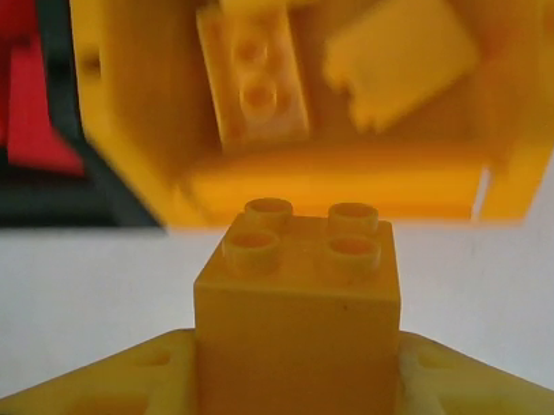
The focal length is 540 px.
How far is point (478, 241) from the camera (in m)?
0.201
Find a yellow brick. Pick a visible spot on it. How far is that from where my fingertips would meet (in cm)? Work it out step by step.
Where the fingertips would meet: at (296, 361), depth ≈ 9.4 cm
Yellow brick: at (410, 48), depth ≈ 16.7 cm
Forward = object depth - fingertip depth = 16.7 - 9.4 = 7.3 cm
Right of the fingertips ≈ 3.7 cm
Down from the fingertips ≈ -7.2 cm
Straight-line distance = √(forward² + right² + down²) = √(7.3² + 3.7² + (-7.2)²) = 10.9 cm
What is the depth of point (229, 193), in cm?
17.4
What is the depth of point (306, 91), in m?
0.189
